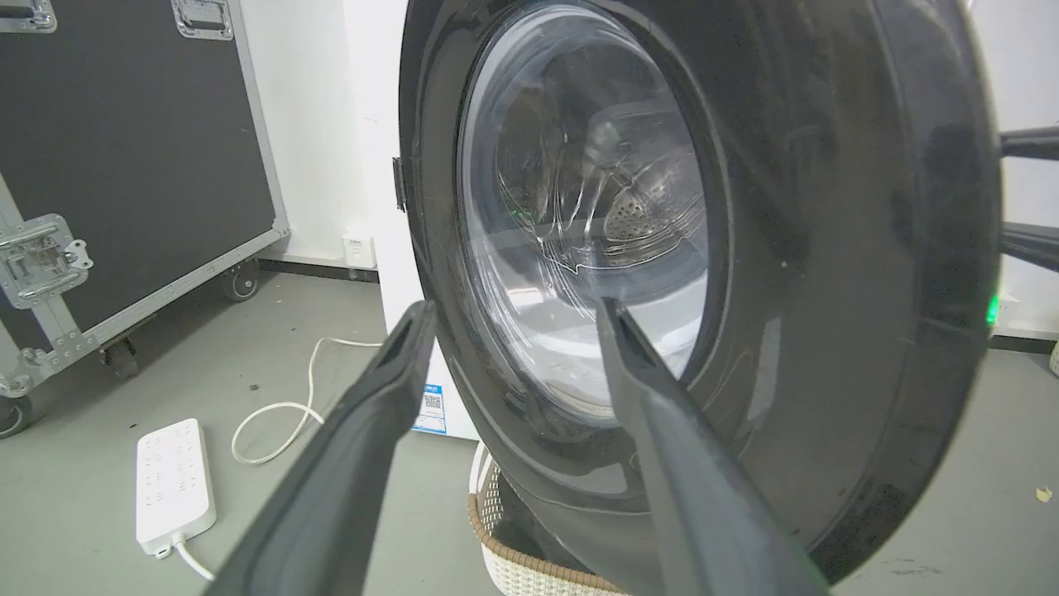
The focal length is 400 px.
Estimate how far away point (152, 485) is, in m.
0.607
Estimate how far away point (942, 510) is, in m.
0.609
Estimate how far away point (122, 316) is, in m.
0.776
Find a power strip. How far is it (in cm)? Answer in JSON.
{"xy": [174, 491], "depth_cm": 59.9}
